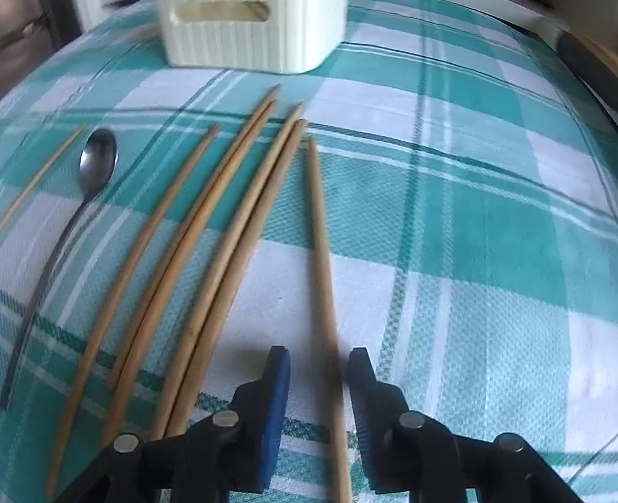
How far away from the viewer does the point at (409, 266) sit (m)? 0.150
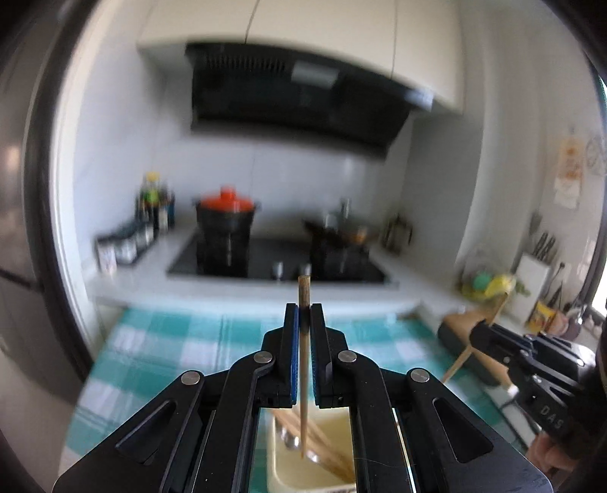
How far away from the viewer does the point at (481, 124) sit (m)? 0.606
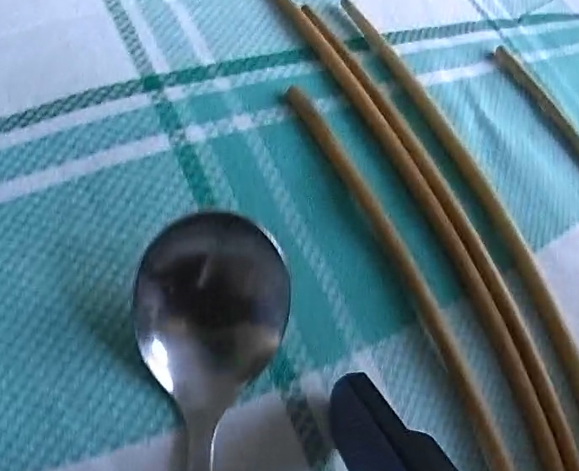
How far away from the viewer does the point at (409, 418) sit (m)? 0.127
